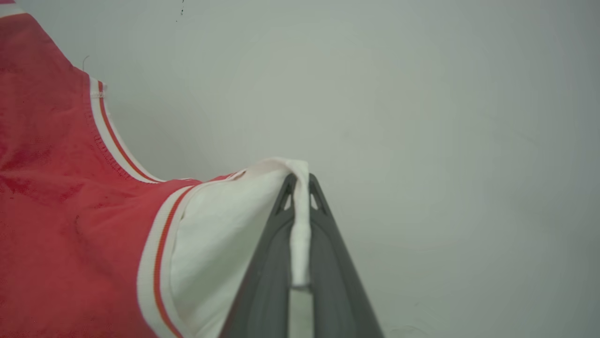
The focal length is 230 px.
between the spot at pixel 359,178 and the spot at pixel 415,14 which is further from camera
The spot at pixel 359,178.

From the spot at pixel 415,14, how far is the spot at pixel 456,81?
10.8 cm.

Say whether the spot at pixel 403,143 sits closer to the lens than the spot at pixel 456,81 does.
No.

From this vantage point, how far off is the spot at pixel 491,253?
38.5 cm.

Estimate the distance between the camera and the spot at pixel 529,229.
36.1 cm.

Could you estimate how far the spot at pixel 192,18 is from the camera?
38.6 cm.

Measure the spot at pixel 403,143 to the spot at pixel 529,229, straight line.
25.5 cm.

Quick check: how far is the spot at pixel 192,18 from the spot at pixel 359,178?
39.9 cm.

